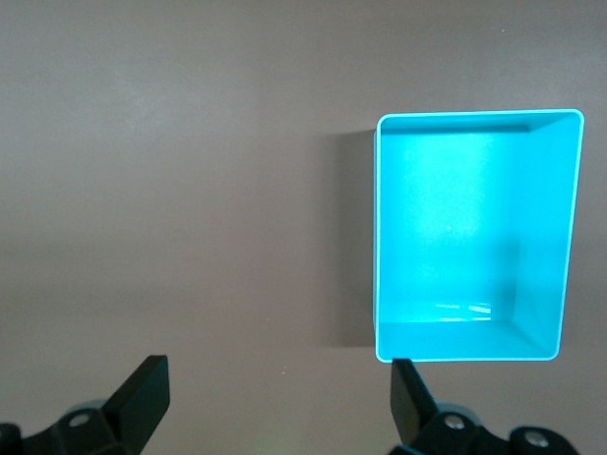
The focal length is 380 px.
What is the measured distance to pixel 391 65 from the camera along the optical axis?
52.4 cm

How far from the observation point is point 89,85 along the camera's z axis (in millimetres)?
547

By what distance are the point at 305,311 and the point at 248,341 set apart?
10.7cm

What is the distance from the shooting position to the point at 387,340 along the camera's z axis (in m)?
0.546

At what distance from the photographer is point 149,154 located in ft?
1.848

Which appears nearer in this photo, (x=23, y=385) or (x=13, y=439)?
(x=13, y=439)

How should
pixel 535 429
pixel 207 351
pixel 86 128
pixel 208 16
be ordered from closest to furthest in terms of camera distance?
1. pixel 535 429
2. pixel 208 16
3. pixel 86 128
4. pixel 207 351

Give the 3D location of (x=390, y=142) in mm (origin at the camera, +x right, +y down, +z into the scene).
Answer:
(124, -121, 544)

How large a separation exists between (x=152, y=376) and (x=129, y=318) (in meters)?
0.540

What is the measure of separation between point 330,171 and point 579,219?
37.7cm

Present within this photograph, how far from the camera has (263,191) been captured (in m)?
0.566

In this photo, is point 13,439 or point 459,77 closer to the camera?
point 13,439

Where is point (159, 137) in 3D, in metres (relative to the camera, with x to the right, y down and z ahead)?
(-0.210, -0.132, 0.558)

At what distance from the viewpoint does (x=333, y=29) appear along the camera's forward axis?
1.702ft

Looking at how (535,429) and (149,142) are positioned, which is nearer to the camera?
(535,429)

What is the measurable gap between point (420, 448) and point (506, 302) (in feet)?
1.854

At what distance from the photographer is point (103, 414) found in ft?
0.371

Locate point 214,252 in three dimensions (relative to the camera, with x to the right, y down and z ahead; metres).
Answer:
(-0.136, 0.038, 0.588)

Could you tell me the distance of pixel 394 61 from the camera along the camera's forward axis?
52.3cm

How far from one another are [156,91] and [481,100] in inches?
18.12

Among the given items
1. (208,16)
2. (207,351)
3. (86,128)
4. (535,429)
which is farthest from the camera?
(207,351)

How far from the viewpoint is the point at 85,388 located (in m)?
0.645

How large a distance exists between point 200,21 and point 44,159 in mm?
310
